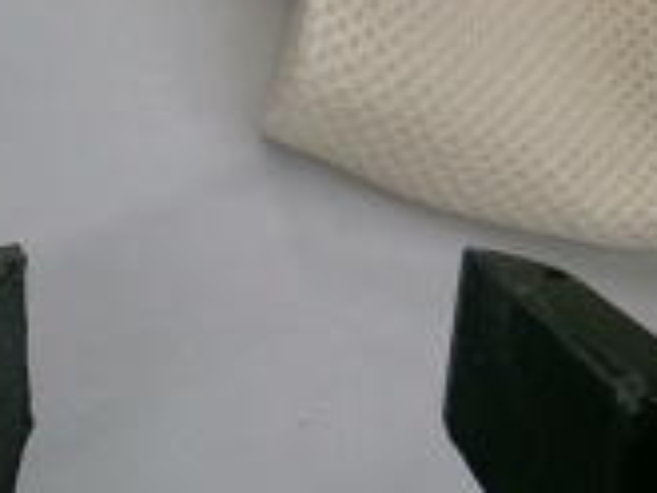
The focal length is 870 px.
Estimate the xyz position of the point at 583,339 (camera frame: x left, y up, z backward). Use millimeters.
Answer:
(-24, -9, -88)

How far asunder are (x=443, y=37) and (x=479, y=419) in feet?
0.388

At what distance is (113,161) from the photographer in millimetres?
180

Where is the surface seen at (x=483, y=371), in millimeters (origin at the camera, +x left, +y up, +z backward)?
(-17, -14, -103)

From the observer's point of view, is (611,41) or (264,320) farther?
(611,41)

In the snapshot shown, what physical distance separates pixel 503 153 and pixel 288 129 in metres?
0.049

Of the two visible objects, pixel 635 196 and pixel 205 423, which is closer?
pixel 205 423

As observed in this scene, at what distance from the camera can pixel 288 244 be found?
7.54 inches

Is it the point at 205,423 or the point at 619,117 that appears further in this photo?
the point at 619,117

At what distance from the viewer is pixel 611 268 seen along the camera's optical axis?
23.3 centimetres

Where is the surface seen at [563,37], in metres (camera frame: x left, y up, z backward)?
(-0.056, 0.051, -0.232)

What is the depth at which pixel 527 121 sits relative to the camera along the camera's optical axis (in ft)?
0.689

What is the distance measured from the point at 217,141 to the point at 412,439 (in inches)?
3.04

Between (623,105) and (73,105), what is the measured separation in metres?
0.134

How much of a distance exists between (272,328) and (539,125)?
0.261 feet

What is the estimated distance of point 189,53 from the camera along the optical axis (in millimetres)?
202

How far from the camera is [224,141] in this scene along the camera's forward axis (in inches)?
7.70

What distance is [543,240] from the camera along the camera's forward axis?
0.227 metres

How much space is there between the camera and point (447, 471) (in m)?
0.185

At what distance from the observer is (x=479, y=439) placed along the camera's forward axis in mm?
103

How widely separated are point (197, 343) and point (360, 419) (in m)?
0.038
